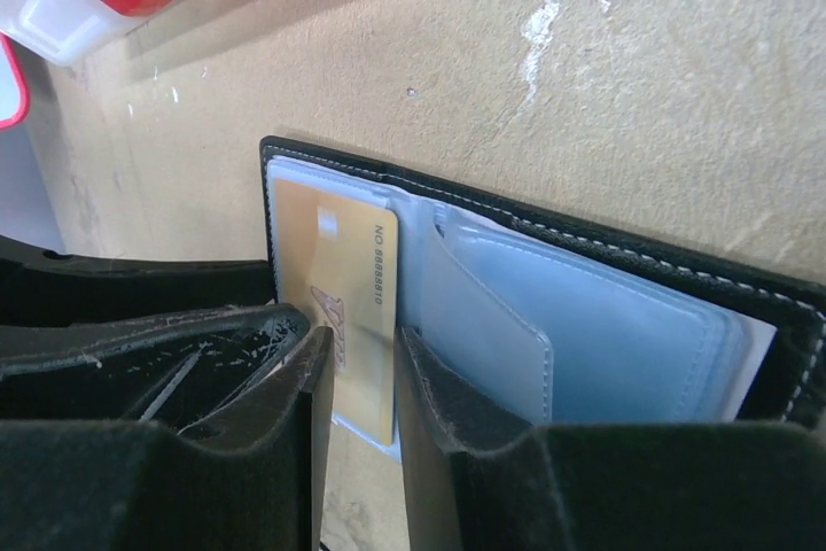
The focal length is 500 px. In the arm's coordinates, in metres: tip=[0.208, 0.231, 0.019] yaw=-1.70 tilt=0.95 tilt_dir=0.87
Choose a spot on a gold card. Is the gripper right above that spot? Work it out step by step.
Gold card: at (334, 230)
Where the gripper would land: (379, 328)
Offset right in the image ≈ -0.018 m
Offset up in the image ≈ 0.028 m
Image right, in the arm's axes = (cos(yaw), sin(yaw)) = (cos(-1.70), sin(-1.70)) = (-0.129, -0.992)
Image up, in the arm's axes = (-sin(yaw), cos(yaw)) = (0.992, -0.129)
Move = offset right × image right + offset up × image up = -0.018 × (-0.129, -0.992) + 0.028 × (0.992, -0.129) = (0.030, 0.014) m
Target = tip + move = (0.208, 0.231) + (0.030, 0.014) = (0.238, 0.245) m
Distance to move = √(0.030² + 0.014²) = 0.033 m
Lined up (within 0.02 m)? 0.033 ≥ 0.02, so no
